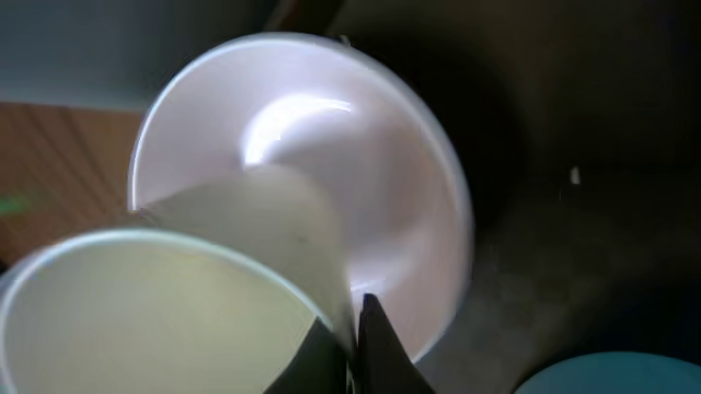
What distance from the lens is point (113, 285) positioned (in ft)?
0.348

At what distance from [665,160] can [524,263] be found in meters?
0.057

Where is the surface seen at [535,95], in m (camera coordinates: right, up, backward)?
(0.066, 0.035, -0.124)

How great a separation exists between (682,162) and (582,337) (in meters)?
0.072

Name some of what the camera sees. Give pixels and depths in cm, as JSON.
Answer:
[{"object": "small white cup", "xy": [164, 317], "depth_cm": 11.2}, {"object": "round white bowl", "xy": [362, 164], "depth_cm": 13.9}]

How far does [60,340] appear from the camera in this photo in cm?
9.8

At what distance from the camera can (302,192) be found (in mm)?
142

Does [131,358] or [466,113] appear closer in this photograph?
[131,358]

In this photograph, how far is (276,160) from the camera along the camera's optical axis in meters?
0.148

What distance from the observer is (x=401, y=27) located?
13.1cm

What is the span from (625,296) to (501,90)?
0.088 metres

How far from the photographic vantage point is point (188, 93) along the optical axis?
121mm

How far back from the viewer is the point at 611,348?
0.134 metres

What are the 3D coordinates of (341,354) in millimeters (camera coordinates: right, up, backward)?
(-1, -31, -70)

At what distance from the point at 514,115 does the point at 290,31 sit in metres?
0.091

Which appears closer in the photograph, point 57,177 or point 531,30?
point 531,30

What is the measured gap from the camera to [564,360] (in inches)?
5.54

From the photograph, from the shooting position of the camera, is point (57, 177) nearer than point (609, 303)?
No
